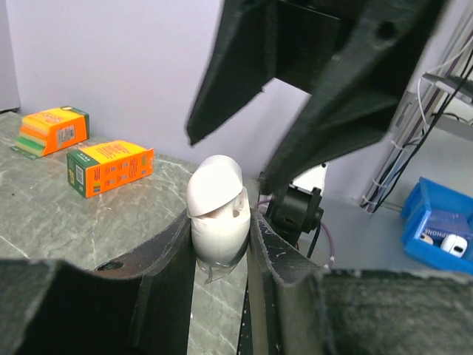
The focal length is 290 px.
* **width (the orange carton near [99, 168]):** 10 cm
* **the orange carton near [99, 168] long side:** 17 cm
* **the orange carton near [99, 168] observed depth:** 54 cm
